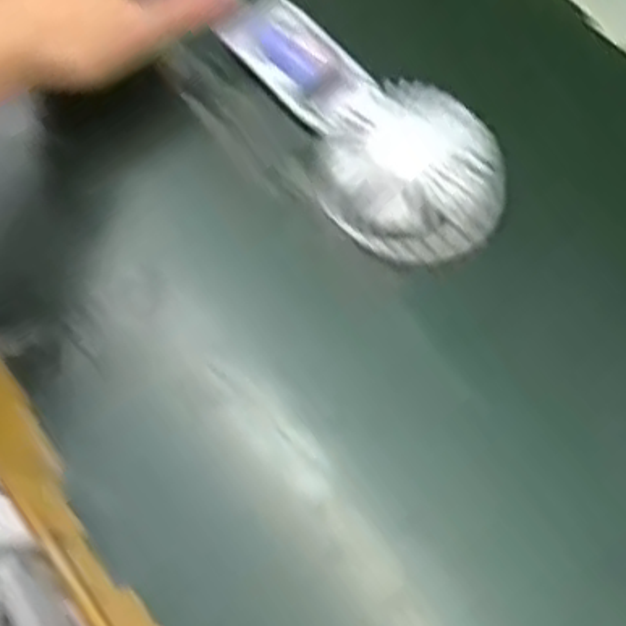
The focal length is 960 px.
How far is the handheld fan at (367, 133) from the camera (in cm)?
53.9
